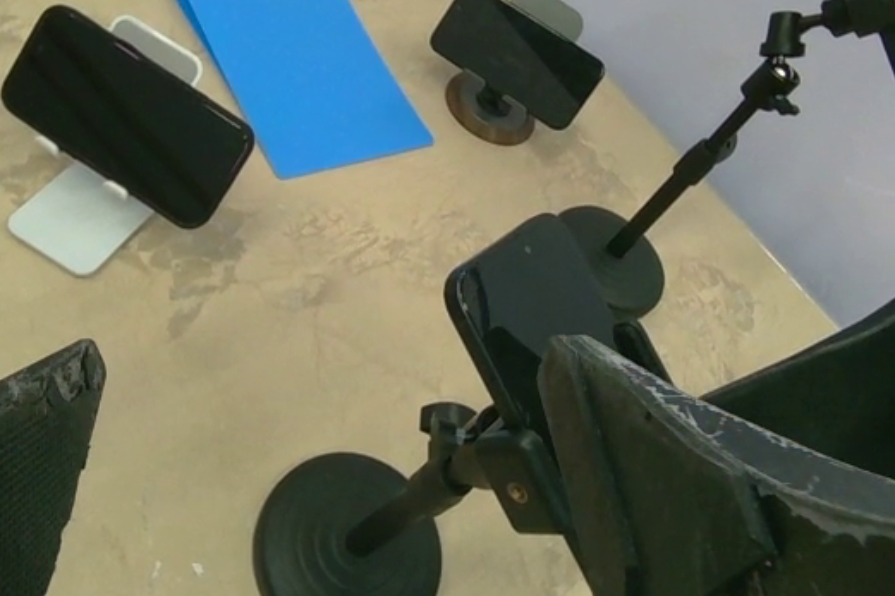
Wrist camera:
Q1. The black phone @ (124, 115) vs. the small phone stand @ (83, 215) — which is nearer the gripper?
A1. From the fingertips, the nearer of the black phone @ (124, 115) and the small phone stand @ (83, 215) is the black phone.

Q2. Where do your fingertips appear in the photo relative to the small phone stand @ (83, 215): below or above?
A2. The fingertips appear below the small phone stand @ (83, 215) in the photo.

